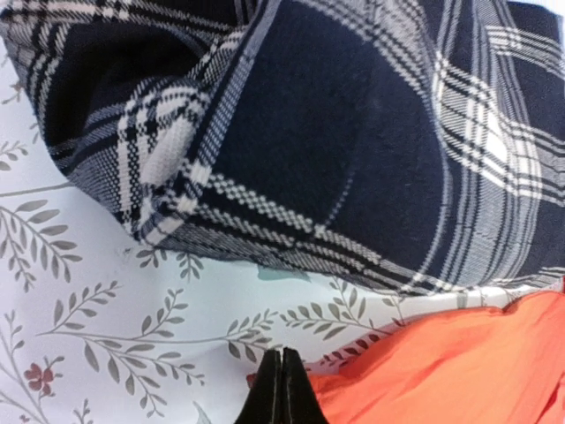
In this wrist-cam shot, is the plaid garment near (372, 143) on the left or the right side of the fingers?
right
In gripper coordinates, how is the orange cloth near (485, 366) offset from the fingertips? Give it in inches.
6.1 right, 3.6 down, 1.5 forward
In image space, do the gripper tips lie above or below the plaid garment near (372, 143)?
below
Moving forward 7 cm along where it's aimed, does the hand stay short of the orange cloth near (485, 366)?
no
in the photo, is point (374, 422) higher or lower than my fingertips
lower
